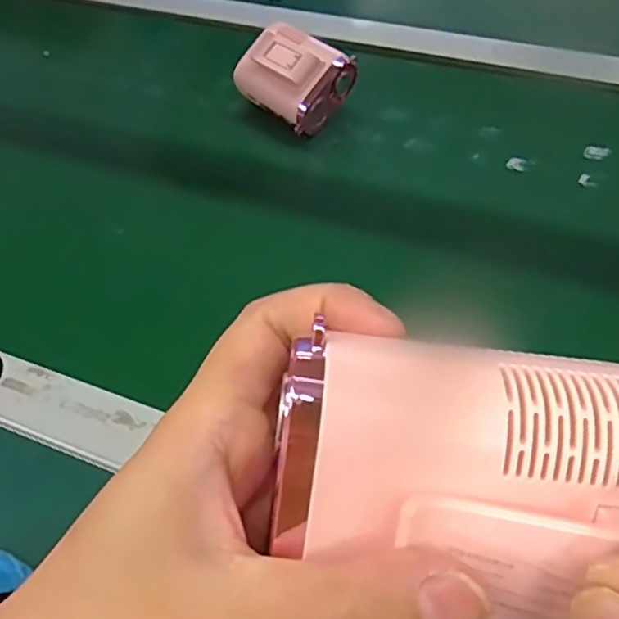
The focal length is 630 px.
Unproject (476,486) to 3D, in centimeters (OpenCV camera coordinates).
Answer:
(3.2, 3.4, 12.1)

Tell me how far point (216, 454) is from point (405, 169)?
405 millimetres

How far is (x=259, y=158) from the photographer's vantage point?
20.55 inches

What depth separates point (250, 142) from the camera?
53.3cm

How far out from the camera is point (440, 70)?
0.579 meters

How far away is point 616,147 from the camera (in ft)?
1.614

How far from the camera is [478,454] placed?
4.77 inches

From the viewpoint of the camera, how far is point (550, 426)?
12.2 cm

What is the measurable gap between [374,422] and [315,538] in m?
0.026

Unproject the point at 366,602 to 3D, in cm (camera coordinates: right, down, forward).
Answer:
(1.0, 5.1, 11.0)

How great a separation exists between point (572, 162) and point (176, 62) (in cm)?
37.0

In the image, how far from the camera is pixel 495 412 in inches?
4.81

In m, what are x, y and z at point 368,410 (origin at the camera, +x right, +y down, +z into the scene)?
(0.011, 0.019, 0.121)

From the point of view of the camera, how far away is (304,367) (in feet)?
0.405

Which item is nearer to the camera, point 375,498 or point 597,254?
point 375,498

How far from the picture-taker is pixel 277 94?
51.4cm

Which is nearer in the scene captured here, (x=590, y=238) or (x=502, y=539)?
(x=502, y=539)

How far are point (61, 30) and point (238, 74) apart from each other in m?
0.250

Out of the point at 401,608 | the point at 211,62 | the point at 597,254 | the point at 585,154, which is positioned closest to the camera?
the point at 401,608

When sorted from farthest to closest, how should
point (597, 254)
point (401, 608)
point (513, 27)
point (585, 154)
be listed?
point (513, 27)
point (585, 154)
point (597, 254)
point (401, 608)

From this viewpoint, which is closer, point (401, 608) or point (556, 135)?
point (401, 608)
